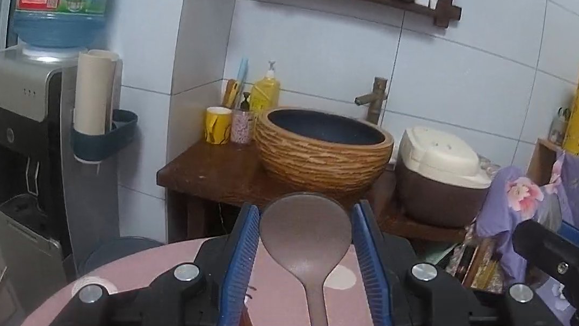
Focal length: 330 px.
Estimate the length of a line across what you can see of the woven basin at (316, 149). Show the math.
Real size ≈ 33.9 cm
Edges: (256, 143), (388, 160)
Size in the image = sqrt((388 - 256)^2 + (160 - 143)^2) = 133 px
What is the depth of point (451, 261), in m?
0.749
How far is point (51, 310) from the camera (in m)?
0.278
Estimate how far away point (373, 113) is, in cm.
108.0
